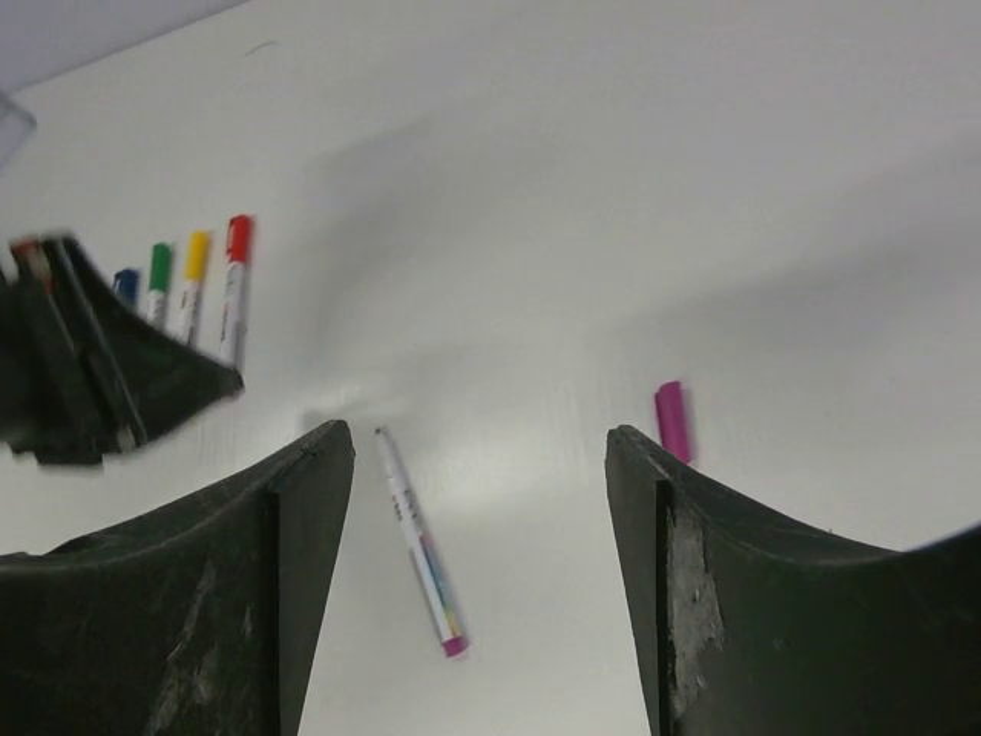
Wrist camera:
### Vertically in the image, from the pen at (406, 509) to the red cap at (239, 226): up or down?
Up.

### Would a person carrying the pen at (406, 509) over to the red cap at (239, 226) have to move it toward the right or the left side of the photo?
Left.

